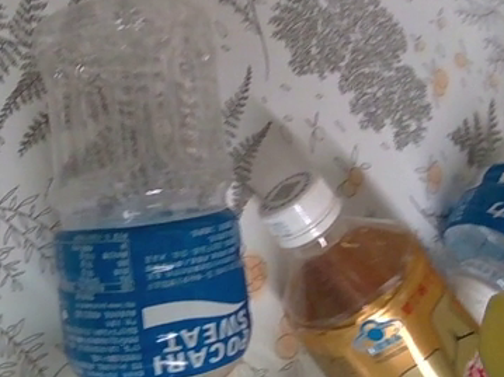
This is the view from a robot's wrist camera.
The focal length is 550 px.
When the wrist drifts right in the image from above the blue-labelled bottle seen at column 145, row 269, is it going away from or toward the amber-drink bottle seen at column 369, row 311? toward
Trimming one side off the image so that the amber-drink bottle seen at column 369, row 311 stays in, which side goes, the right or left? left
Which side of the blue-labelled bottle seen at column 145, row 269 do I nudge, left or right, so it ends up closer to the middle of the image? left
